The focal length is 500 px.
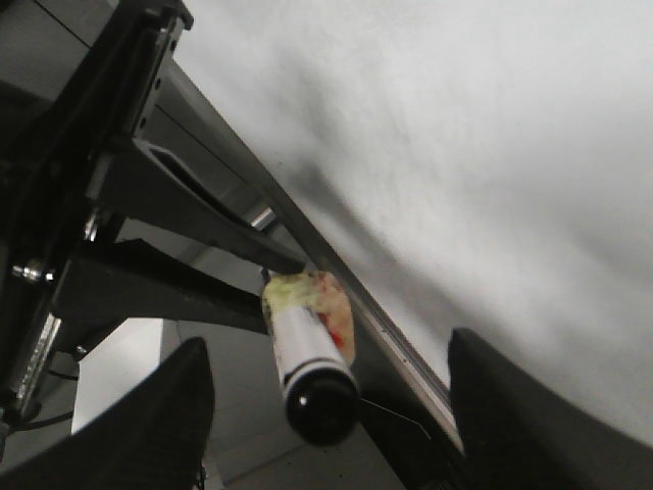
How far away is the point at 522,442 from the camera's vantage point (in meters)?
0.079

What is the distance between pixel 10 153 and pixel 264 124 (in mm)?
202

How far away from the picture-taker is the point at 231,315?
18.4 cm

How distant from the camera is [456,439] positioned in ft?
0.794

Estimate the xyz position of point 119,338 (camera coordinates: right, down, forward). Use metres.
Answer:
(-0.206, 0.102, 0.492)

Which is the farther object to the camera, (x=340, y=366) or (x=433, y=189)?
(x=433, y=189)

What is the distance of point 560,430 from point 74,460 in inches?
2.68

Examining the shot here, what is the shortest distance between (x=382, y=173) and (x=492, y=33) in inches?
3.37

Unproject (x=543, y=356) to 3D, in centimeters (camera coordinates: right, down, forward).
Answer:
(8.2, 4.7, 19.3)

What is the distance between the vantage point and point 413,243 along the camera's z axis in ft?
0.784

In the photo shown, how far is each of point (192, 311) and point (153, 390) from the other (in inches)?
3.70

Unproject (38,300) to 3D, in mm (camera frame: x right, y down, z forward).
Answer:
(-97, 22, 168)

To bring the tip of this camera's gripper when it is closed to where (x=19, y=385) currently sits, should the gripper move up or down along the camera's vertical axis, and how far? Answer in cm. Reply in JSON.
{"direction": "down", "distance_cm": 2.1}

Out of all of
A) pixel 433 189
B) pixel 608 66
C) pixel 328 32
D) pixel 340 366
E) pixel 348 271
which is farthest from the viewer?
pixel 348 271

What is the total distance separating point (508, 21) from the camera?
6.67 inches

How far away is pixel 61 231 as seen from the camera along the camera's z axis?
167mm

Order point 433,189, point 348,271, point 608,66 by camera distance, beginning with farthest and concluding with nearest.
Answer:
point 348,271 > point 433,189 > point 608,66

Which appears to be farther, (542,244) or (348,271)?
(348,271)

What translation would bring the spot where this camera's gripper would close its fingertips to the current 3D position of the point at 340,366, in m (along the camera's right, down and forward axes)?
(0.002, 0.001, 0.007)

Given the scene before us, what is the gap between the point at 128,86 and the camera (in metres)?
0.169

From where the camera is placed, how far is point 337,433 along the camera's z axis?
11.7 cm

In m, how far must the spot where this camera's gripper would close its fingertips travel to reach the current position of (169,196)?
0.085

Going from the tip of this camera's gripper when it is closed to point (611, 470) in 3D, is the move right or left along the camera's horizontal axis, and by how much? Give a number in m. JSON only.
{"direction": "right", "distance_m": 0.034}

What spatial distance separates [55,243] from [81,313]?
0.026m

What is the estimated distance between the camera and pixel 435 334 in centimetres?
24.4

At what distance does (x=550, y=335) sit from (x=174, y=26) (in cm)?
17.6

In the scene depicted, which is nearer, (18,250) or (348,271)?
(18,250)
